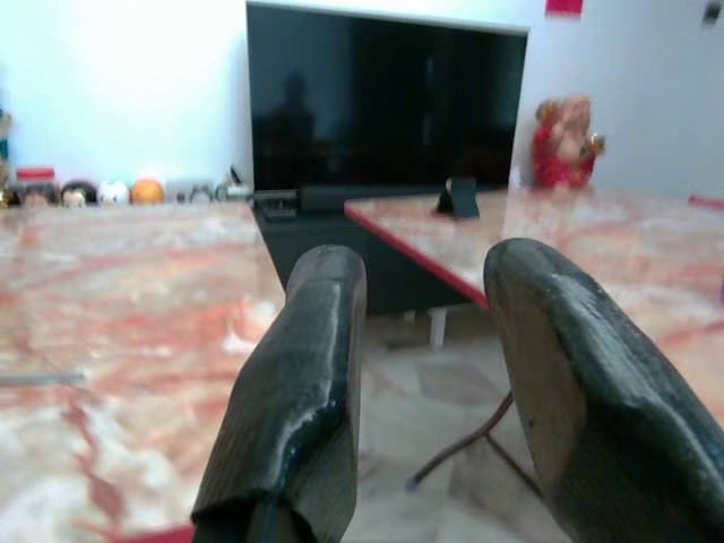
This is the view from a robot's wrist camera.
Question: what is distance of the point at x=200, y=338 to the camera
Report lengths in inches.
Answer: Estimated at 17.3 in.

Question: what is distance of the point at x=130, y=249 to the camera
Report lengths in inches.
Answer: Estimated at 27.3 in.

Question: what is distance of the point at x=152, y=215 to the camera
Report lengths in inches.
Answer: Estimated at 35.7 in.

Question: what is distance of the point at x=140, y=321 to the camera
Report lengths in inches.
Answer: Estimated at 18.4 in.

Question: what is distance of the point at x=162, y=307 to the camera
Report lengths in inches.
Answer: Estimated at 19.7 in.

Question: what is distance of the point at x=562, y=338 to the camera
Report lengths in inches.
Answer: Estimated at 2.5 in.

